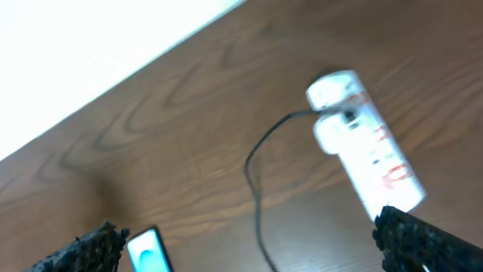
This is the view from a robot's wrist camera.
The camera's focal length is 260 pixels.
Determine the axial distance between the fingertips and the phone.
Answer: around 10.3 inches
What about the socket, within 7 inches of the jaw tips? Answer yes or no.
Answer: no
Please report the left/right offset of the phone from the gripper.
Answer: left: 6.5 inches
